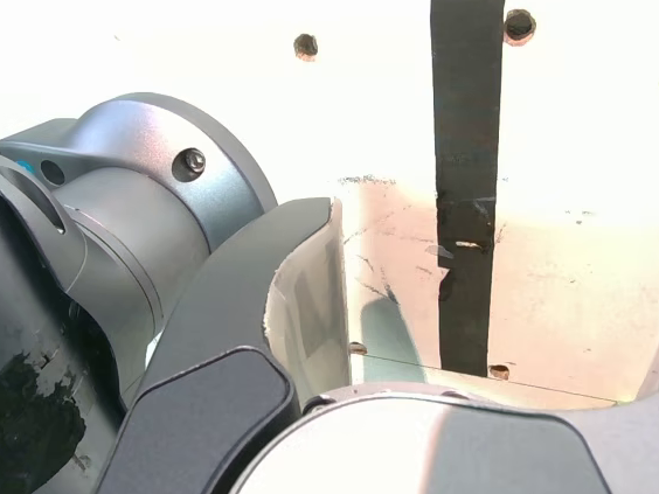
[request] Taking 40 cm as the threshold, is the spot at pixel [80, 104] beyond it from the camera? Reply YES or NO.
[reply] NO.
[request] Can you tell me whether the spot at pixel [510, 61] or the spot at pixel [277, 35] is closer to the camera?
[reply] The spot at pixel [510, 61].
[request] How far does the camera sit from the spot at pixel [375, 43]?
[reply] ~14.1 cm.
